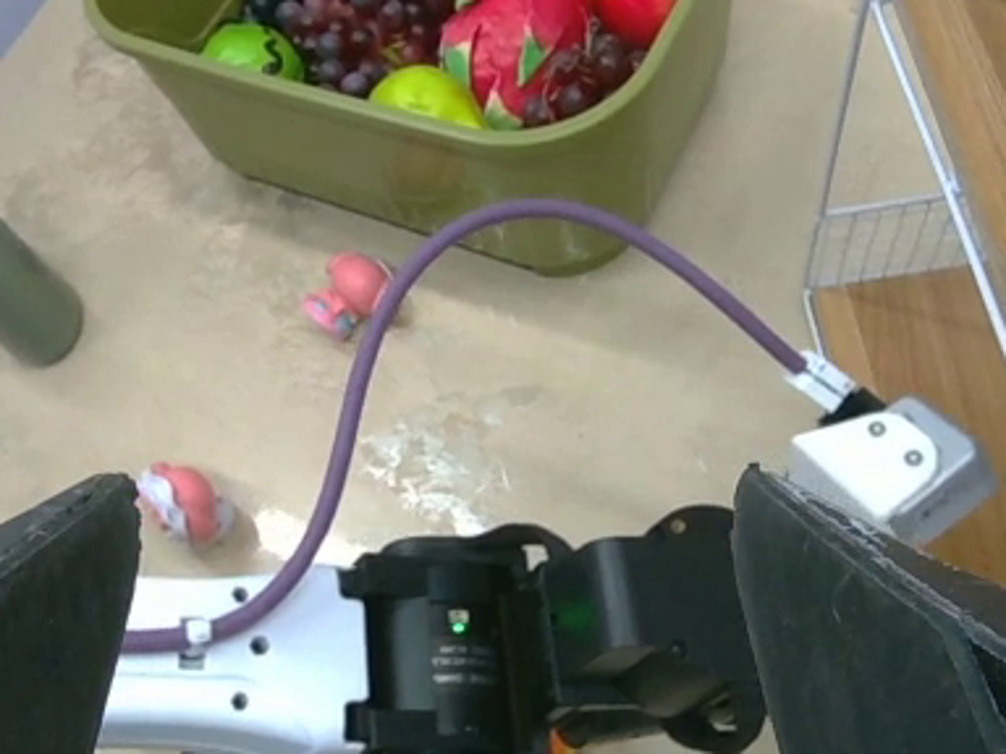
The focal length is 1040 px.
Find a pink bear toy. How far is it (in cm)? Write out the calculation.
Location: (357, 278)
Endpoints: (324, 327), (370, 258)
Apparent size = sqrt((370 - 324)^2 + (327 - 258)^2) = 83 px
Physical size: about 5.4 cm
Distance = focal length * physical size / apparent size = 1040 * 5.4 / 83 = 67.7 cm
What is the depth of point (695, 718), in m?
0.36
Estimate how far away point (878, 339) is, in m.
0.58
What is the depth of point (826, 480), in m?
0.37
